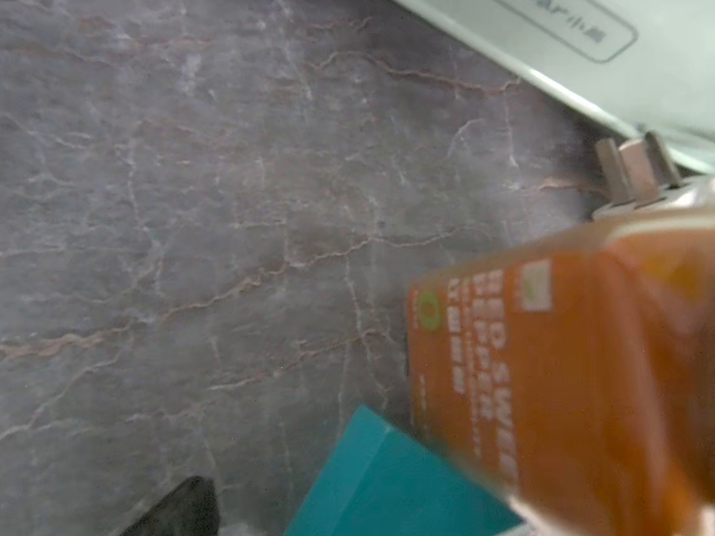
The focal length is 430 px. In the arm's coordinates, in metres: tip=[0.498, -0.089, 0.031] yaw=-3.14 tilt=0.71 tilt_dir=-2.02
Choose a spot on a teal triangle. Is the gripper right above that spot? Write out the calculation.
Teal triangle: at (378, 521)
Spot straight below the gripper: (417, 494)
Error right in the picture ~ -0.010 m
Error up in the picture ~ -0.002 m
Picture right, in the arm's axes = (cos(yaw), sin(yaw)) = (cos(-3.14), sin(-3.14)) = (-1.000, -0.002)
Picture up, in the arm's axes = (-sin(yaw), cos(yaw)) = (0.002, -1.000)
Move = error right * picture right + error up * picture up = -0.010 * (-1.000, -0.002) + (-0.002) * (0.002, -1.000) = (0.010, 0.002) m
Target = tip + move = (0.498, -0.089) + (0.010, 0.002) = (0.508, -0.087) m
Distance to move = sqrt(0.010**2 + 0.002**2) = 0.010 m
Lined up (within 0.02 m)? 0.010 < 0.02, so yes
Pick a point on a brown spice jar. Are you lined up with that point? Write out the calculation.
Brown spice jar: at (571, 396)
Spot straight below the gripper: (417, 494)
Error right in the picture ~ 0.002 m
Error up in the picture ~ 0.026 m
Picture right, in the arm's axes = (cos(yaw), sin(yaw)) = (cos(-3.14), sin(-3.14)) = (-1.000, -0.002)
Picture up, in the arm's axes = (-sin(yaw), cos(yaw)) = (0.002, -1.000)
Move = error right * picture right + error up * picture up = 0.002 * (-1.000, -0.002) + 0.026 * (0.002, -1.000) = (-0.002, -0.026) m
Target = tip + move = (0.498, -0.089) + (-0.002, -0.026) = (0.496, -0.115) m
Distance to move = sqrt((-0.002)**2 + (-0.026)**2) = 0.026 m
Lined up (within 0.02 m)? 0.026 >= 0.02, so no
